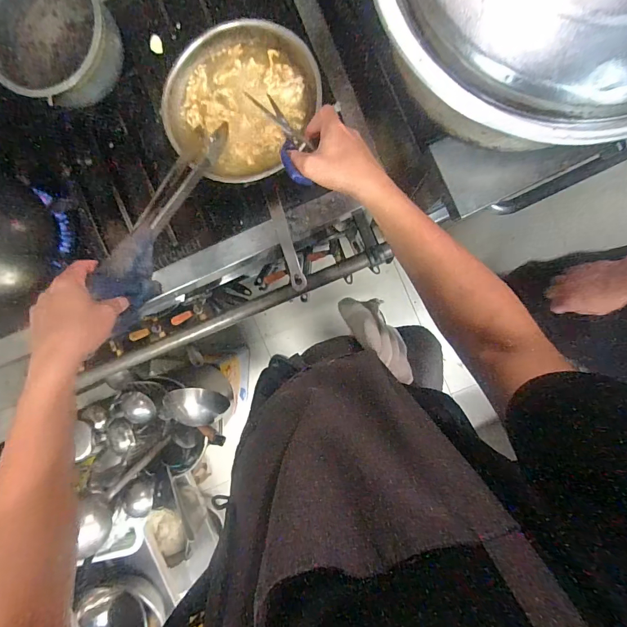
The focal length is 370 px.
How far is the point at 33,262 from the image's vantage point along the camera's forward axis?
75.2 cm

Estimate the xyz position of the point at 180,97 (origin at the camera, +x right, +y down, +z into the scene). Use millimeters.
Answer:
(-233, -380, 657)

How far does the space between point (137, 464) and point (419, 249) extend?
86.5cm

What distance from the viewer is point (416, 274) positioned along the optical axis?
0.437m

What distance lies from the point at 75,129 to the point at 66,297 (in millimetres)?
497

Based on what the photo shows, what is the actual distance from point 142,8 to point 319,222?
52.4cm

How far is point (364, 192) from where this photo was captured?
1.445 feet

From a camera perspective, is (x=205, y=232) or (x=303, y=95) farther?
(x=205, y=232)

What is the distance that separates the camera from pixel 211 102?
2.126 ft

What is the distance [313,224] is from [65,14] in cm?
60.2

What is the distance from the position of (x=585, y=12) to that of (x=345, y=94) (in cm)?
41.0

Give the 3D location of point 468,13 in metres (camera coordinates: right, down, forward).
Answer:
(0.146, -0.283, 0.352)

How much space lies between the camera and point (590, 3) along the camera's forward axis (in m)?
0.336

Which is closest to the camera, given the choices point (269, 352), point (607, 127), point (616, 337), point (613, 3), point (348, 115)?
point (613, 3)

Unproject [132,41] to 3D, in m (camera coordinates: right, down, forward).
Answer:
(-0.346, -0.519, 0.715)

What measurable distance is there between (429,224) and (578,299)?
413mm

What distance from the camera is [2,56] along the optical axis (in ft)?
2.171

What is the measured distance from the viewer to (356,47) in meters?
0.646

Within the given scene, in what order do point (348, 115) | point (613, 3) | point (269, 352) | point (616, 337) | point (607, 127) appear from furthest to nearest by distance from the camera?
point (269, 352) → point (348, 115) → point (616, 337) → point (607, 127) → point (613, 3)

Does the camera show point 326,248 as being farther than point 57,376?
Yes

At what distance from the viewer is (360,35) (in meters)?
0.635

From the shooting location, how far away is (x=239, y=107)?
0.644 metres

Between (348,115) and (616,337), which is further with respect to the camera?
(348,115)
